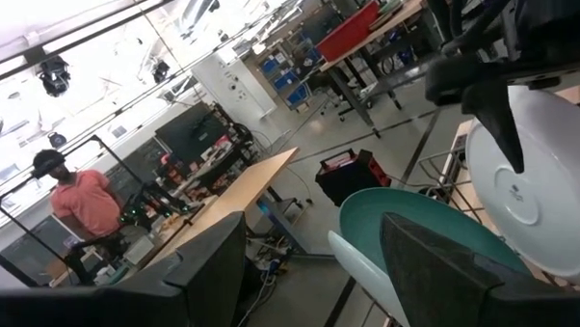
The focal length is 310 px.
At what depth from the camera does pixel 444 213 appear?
45.6 cm

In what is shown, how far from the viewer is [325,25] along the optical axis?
4038 mm

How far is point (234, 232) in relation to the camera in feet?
0.283

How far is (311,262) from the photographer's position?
238.5 cm

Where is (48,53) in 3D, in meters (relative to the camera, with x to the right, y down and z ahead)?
(-1.750, -0.796, 2.229)

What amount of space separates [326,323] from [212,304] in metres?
1.968

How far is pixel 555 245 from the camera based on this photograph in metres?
0.328

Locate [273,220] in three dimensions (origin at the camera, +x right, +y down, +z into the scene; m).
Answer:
(-0.135, 0.453, 2.478)

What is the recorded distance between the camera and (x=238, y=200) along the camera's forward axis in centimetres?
205.5

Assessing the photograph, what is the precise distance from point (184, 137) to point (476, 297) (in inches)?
118.73

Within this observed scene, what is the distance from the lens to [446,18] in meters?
1.046

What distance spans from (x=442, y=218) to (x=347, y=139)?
3.534 metres

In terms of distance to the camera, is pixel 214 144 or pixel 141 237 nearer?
pixel 141 237

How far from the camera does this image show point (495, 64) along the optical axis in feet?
0.835

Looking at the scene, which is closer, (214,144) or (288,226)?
(288,226)

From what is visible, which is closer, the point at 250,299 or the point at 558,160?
the point at 558,160

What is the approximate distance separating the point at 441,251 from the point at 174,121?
3.014m

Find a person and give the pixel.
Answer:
(71,202)
